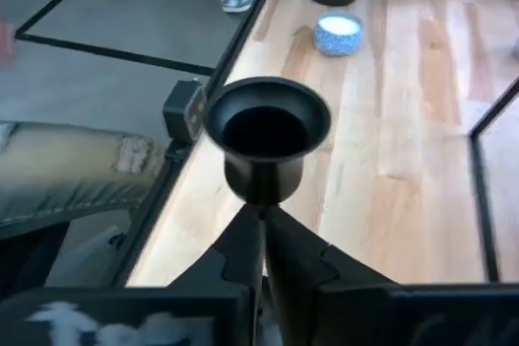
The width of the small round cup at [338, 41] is 6 cm.
